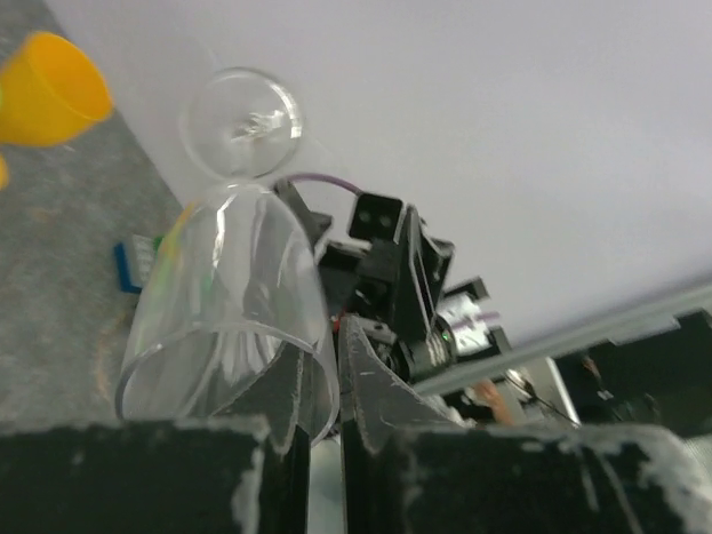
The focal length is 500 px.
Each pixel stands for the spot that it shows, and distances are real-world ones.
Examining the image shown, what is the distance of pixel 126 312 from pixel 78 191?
0.17 metres

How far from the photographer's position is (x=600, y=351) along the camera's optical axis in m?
0.97

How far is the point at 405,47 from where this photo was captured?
0.69 m

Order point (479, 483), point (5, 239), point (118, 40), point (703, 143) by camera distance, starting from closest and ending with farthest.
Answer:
point (479, 483)
point (5, 239)
point (703, 143)
point (118, 40)

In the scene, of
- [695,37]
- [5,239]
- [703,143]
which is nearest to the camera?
[5,239]

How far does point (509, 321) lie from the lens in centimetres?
83.8

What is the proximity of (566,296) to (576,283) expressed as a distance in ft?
0.09

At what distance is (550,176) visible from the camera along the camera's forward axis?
2.399 feet

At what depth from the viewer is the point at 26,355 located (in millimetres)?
467

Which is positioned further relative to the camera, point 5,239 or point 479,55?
point 479,55

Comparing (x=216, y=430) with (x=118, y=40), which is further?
(x=118, y=40)

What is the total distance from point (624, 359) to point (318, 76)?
0.77 m

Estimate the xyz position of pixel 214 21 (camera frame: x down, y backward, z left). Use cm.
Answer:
(-36.4, -71.9, 21.0)

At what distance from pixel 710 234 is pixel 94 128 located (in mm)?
902

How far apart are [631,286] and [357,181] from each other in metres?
0.46

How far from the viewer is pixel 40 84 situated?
1.336 feet

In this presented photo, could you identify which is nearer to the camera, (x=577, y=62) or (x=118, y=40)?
(x=577, y=62)

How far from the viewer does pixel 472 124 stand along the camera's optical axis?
71.9 centimetres

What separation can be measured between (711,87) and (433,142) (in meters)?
0.36

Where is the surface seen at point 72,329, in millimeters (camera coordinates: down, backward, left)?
(69, -525, 310)

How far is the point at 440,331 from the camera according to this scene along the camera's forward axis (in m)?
0.41

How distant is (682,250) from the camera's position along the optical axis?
0.75 metres

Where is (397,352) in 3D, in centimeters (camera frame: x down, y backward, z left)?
(6.7, -38.6, -3.1)
